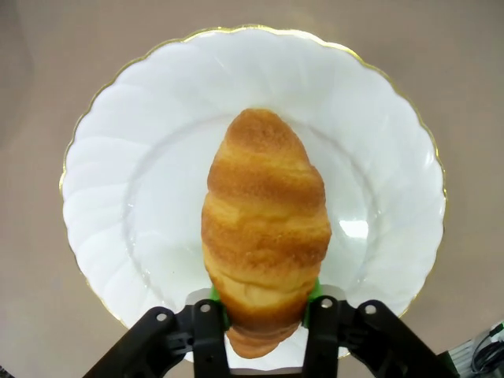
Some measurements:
In this image, is the golden-brown ridged bread narrower than 7 centimeters?
Yes.
what is distance of the round white plate to the camera
[centimetres] Just the number.
13
How far into the scene is the golden-brown ridged bread, counting from the camera? [centimetres] Just the number.
10
